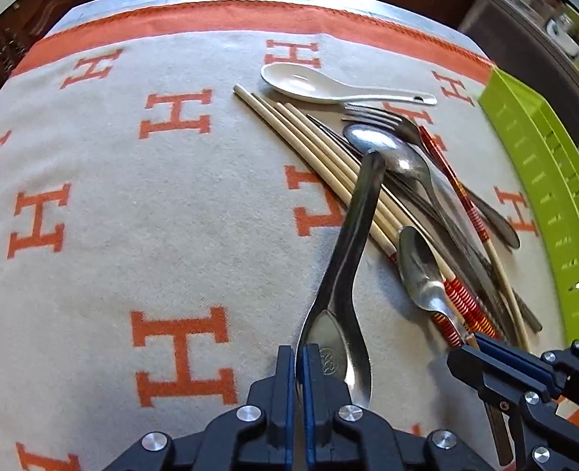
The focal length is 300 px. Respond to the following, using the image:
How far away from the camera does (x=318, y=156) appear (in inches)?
6.83

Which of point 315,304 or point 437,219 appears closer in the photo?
point 315,304

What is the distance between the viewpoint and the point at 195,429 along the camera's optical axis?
0.106m

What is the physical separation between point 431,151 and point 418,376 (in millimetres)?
144

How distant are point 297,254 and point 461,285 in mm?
98

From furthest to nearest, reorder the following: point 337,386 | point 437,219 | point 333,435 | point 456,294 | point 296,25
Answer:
point 296,25
point 437,219
point 456,294
point 337,386
point 333,435

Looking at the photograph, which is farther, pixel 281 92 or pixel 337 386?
pixel 281 92

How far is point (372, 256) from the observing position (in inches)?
6.15

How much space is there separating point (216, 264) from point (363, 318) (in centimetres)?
7.6

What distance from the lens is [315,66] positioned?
0.724ft

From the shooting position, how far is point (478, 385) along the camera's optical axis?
105mm

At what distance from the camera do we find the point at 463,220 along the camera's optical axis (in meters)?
0.182

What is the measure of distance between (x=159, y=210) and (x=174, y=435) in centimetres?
11.0

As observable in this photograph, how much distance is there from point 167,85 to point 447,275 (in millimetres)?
223

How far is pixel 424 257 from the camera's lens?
0.457 feet

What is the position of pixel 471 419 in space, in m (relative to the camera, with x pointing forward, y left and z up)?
(0.126, -0.107, -0.102)

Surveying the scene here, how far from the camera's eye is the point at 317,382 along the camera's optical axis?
0.282 ft

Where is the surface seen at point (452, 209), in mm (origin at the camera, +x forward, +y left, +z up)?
(183, -110, 21)

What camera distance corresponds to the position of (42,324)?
0.360ft

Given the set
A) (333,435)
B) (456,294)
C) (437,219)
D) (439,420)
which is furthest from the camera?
(437,219)

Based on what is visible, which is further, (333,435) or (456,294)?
(456,294)

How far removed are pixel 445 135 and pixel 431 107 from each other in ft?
0.111

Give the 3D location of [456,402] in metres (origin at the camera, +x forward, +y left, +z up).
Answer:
(0.129, -0.094, -0.089)
